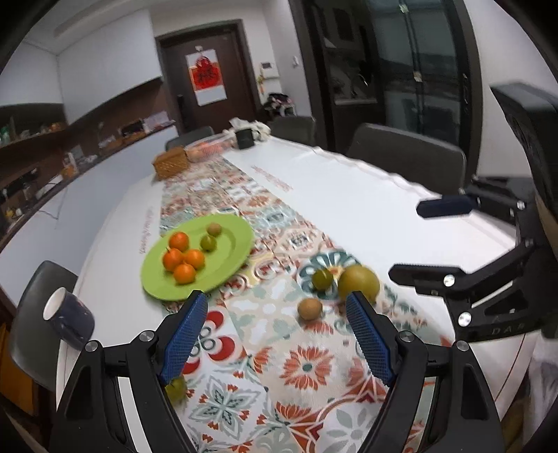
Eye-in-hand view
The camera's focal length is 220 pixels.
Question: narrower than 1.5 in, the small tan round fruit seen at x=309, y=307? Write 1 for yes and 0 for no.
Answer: 1

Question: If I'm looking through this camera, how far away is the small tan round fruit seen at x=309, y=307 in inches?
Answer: 8.9

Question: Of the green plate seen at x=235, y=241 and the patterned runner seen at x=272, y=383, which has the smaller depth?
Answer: patterned runner

